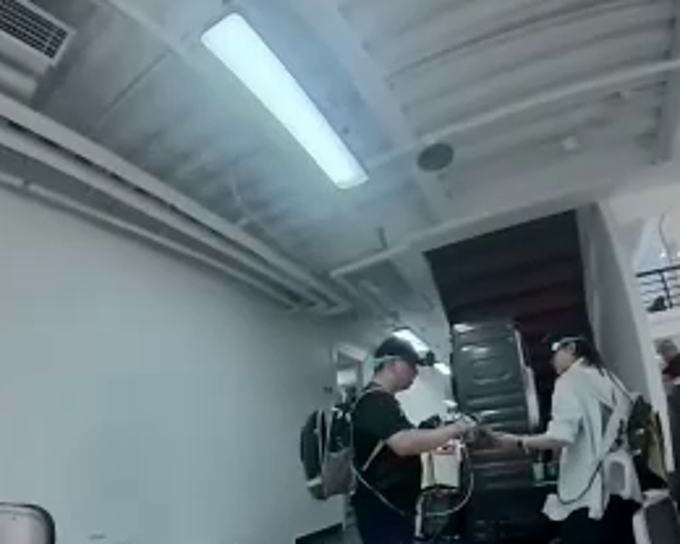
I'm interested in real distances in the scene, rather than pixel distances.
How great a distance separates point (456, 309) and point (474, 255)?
0.566 meters

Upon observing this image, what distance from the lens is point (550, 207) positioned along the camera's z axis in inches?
107.46

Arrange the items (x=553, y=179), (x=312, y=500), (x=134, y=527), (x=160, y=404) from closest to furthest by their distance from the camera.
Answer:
(x=134, y=527), (x=160, y=404), (x=553, y=179), (x=312, y=500)

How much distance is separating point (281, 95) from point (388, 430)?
4.639 ft

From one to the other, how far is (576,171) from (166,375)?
9.657 feet

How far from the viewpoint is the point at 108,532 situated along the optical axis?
55.13 inches

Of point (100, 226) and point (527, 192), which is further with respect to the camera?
point (527, 192)

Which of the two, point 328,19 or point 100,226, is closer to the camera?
point 328,19

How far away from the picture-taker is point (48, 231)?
5.678 ft

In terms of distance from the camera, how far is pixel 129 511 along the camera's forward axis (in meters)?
1.555

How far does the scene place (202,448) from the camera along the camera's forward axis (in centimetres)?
216.6

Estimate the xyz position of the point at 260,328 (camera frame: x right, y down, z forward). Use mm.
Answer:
(-649, 451, 3173)

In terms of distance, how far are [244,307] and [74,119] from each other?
1.801m

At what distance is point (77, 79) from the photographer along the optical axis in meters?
1.626

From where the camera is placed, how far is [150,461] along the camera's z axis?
179.1 cm

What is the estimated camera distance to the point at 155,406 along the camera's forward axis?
6.447 ft

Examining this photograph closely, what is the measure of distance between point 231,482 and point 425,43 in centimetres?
273.7

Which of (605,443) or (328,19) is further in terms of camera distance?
(328,19)

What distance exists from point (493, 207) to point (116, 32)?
2.420m

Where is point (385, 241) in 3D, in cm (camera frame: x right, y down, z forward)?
(37.0, -24.6, 328.8)

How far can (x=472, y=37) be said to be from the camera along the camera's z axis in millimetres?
1837

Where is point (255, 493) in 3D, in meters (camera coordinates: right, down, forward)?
(-0.567, 1.545, 2.434)

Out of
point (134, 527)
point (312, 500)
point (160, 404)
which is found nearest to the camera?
point (134, 527)
